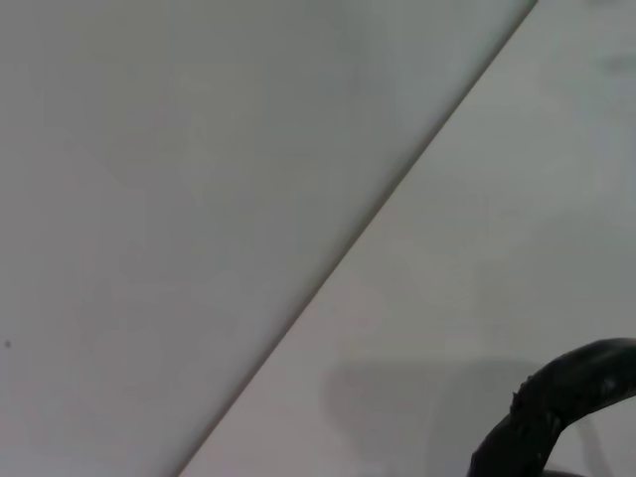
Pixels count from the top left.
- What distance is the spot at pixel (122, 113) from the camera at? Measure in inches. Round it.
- 10 inches
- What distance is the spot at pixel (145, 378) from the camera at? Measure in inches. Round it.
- 13 inches
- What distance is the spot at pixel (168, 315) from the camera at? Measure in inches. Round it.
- 12 inches
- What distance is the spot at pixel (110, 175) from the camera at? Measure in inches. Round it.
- 10 inches
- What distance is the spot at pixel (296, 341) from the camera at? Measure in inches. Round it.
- 15 inches
